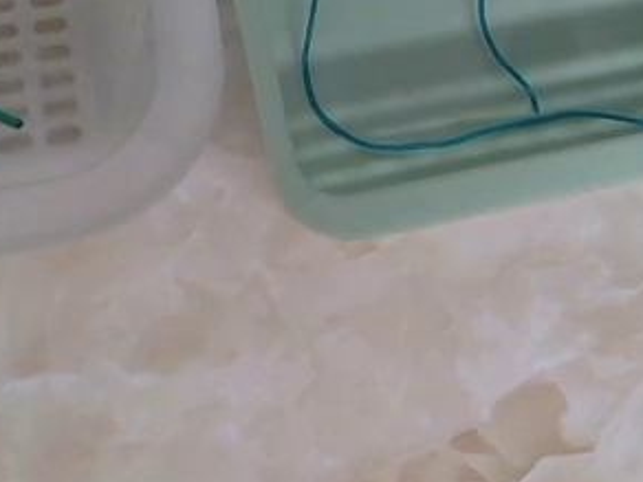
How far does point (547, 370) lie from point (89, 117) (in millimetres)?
169

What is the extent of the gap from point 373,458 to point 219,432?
0.048m

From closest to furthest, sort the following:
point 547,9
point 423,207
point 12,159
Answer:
1. point 423,207
2. point 12,159
3. point 547,9

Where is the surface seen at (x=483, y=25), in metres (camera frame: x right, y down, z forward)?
(0.056, -0.075, 0.294)

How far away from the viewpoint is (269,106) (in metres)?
0.205

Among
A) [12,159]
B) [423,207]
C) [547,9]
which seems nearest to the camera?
[423,207]

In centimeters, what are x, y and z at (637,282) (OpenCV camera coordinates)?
(10.6, 1.4, 29.1)

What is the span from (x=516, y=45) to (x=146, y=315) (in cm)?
15.4

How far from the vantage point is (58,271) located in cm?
27.9

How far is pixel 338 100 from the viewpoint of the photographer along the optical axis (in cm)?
28.9

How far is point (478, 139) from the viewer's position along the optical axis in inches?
11.42

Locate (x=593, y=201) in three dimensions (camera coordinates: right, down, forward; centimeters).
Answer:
(9.3, -1.4, 29.3)

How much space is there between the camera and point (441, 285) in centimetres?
28.6

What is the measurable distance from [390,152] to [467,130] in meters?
0.028

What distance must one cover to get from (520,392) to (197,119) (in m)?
0.155

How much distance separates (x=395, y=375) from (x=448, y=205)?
3.62 inches

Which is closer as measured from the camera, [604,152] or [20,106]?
[604,152]

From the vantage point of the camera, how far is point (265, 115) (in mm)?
205

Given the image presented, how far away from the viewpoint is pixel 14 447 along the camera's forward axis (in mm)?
271

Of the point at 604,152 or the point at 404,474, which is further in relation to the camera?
the point at 404,474

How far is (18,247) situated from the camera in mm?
178

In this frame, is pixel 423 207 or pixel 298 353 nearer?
pixel 423 207

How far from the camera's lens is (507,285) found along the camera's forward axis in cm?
28.8
